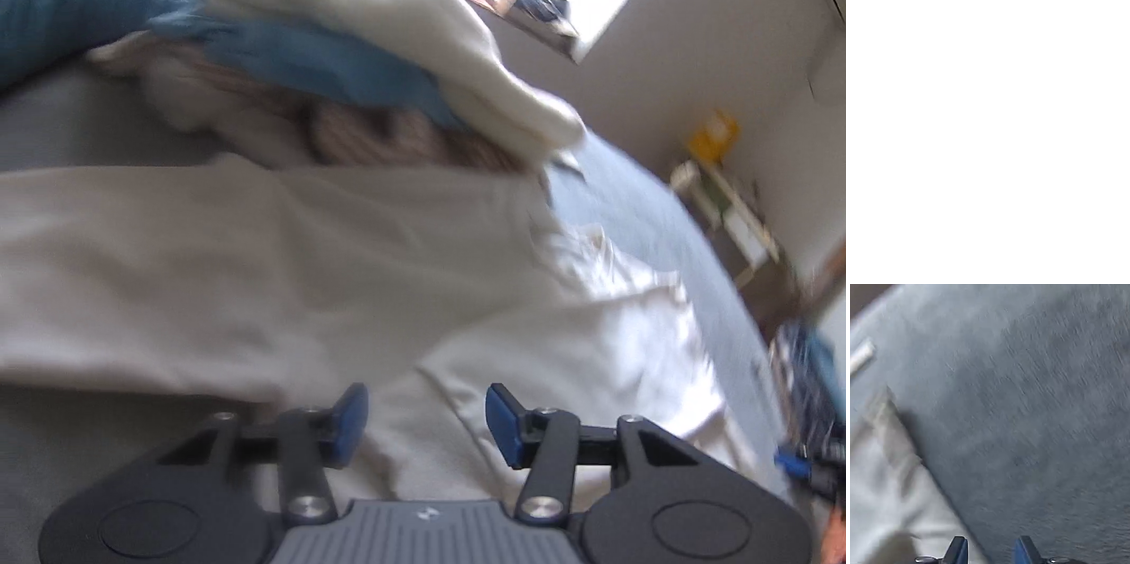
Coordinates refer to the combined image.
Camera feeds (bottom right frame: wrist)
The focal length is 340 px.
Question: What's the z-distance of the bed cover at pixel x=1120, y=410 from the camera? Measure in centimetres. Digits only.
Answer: 22.4

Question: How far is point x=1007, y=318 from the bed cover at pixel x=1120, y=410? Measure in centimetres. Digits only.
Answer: 21.8

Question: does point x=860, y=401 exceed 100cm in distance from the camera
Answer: No.

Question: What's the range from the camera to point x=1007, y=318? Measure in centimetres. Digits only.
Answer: 39.6

